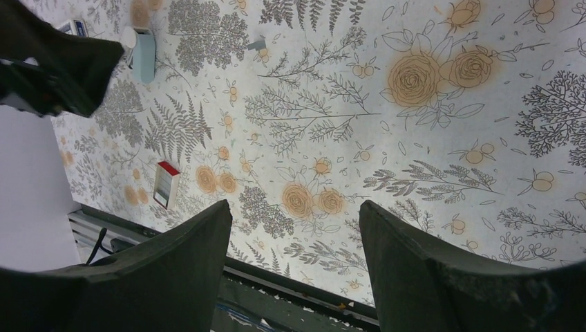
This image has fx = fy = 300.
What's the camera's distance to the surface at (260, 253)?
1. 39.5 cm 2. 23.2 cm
1. 39.5 cm
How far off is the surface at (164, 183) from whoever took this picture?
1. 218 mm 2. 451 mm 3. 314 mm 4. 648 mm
2. 451 mm
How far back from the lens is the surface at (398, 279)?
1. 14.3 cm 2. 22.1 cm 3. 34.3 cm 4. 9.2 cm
4. 9.2 cm
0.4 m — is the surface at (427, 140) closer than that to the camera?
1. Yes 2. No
1. Yes
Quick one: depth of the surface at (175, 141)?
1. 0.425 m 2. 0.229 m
1. 0.425 m
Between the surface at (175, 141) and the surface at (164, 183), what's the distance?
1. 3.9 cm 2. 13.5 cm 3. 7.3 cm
3. 7.3 cm
